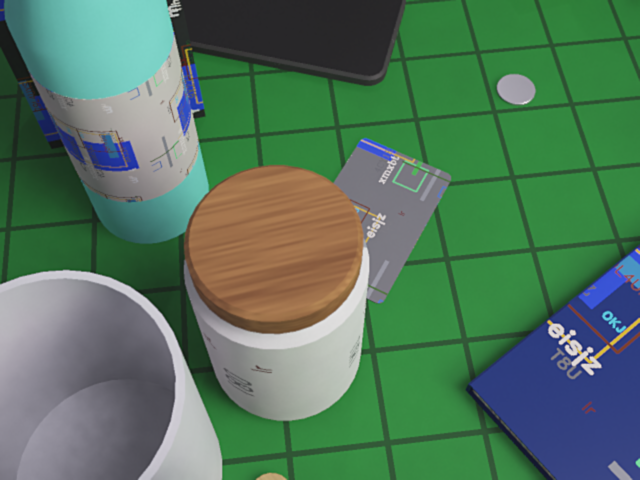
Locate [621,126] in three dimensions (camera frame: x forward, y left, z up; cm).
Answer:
(44.9, -16.7, 6.3)

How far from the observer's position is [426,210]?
42.2 centimetres

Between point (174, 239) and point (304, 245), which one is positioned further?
point (174, 239)

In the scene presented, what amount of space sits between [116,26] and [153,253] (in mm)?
147

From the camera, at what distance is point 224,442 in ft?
1.195

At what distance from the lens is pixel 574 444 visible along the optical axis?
35.3 cm

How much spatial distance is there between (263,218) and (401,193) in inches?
5.94

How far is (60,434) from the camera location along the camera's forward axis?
1.189 ft

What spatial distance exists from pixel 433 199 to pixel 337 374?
0.128 meters

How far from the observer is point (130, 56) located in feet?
0.994

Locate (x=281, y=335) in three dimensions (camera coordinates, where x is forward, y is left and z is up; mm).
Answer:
(287, 14, -34)

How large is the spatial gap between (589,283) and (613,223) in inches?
1.53

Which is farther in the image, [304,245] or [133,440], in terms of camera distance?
[133,440]

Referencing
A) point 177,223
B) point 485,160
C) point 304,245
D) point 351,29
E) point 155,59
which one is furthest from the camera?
point 351,29

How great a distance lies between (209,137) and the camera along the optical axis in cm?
44.7

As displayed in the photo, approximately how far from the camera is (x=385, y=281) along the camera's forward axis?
402 millimetres

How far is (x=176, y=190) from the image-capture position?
38.6 cm
